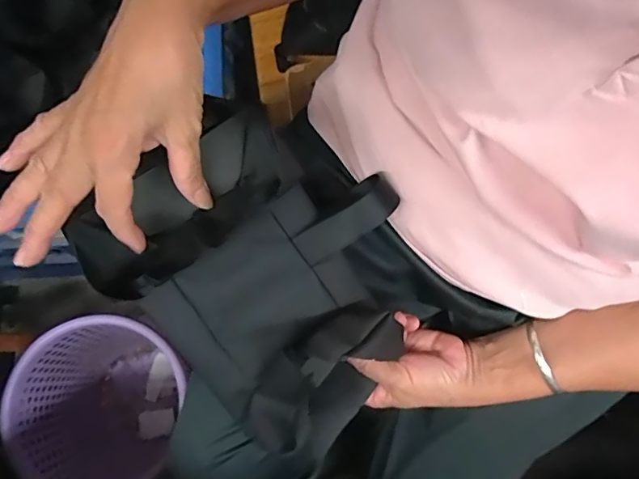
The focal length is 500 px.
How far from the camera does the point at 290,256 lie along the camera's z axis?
371 millimetres

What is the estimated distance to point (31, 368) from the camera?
0.786 meters

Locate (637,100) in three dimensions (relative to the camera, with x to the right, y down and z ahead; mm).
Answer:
(146, -64, 231)

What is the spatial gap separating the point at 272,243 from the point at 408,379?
158mm

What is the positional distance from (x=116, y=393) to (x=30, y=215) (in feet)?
2.619

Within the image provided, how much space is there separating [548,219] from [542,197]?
2.0 centimetres

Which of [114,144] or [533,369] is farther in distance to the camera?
[533,369]

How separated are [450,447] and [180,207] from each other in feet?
1.043

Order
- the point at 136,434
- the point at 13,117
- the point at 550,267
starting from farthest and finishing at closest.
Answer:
1. the point at 136,434
2. the point at 13,117
3. the point at 550,267

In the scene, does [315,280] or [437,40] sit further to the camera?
[315,280]

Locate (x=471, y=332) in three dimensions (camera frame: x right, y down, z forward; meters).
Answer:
(0.139, 0.085, 0.461)

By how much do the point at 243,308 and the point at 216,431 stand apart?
12.8cm

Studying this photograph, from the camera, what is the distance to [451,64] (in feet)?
0.885

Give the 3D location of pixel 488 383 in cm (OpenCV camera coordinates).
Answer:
(13.9, 11.8, 41.3)

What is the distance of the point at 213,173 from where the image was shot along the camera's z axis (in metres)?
0.356

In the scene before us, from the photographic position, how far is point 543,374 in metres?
0.396

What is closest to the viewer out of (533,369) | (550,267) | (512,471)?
(550,267)

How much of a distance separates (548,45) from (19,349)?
81.4 cm

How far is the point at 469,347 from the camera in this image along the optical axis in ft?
1.418

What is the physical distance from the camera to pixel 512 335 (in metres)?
0.424

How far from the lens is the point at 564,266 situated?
1.124 ft

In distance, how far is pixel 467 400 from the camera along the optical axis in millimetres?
418

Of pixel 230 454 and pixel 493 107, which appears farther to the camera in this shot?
pixel 230 454
